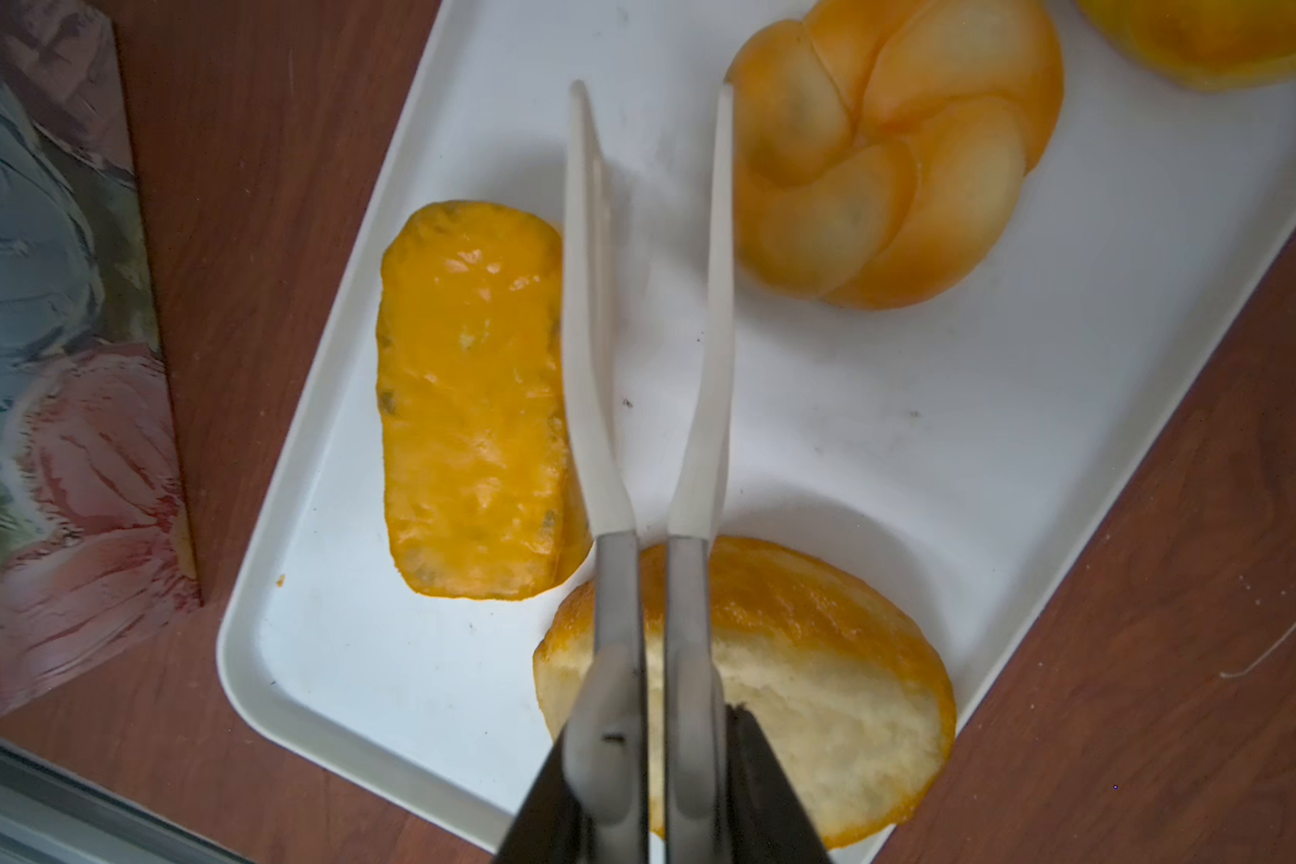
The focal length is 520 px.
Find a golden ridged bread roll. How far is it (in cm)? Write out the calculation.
Position in the image: (896, 100)
Edges: (736, 154), (1041, 154)
Apparent span = 1041 - 736 = 305 px
Actual span ≈ 8.1 cm
Depth = focal length · actual span / apparent span = 520 · 8.1 / 305 = 13.8 cm
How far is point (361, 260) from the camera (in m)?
0.18
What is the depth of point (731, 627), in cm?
14.9
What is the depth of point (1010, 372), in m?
0.18
